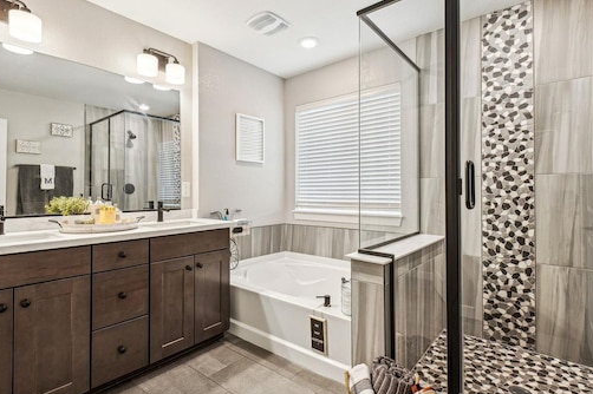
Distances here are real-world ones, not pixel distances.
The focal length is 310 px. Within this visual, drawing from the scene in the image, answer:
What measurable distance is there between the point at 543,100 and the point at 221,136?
2.52m

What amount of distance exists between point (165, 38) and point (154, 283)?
2110 millimetres

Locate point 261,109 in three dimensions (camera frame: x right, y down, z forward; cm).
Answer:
(-39, -98, 349)

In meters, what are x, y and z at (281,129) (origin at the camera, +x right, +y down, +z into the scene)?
(-0.18, -0.82, 3.76)

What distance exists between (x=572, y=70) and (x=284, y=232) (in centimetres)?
282

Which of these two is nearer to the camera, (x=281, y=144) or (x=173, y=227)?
(x=173, y=227)

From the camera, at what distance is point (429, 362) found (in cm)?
179

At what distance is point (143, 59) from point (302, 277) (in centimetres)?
248

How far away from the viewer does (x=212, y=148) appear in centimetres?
297

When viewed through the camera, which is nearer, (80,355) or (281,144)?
(80,355)

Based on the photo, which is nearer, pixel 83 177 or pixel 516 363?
pixel 516 363

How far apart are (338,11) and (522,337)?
2611mm

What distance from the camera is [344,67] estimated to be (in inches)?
129

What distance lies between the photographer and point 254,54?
3.14 m

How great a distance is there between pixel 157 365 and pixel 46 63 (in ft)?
7.10

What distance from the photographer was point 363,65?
2124mm

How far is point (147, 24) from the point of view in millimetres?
2577

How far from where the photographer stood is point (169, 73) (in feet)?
8.83

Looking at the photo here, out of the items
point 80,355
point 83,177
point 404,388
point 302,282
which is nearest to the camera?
point 404,388

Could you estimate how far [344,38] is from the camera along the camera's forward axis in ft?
9.33

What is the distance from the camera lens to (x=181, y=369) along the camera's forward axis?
6.78 feet

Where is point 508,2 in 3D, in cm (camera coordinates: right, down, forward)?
(118, -108, 176)

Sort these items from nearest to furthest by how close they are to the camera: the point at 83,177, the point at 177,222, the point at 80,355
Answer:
the point at 80,355 < the point at 83,177 < the point at 177,222
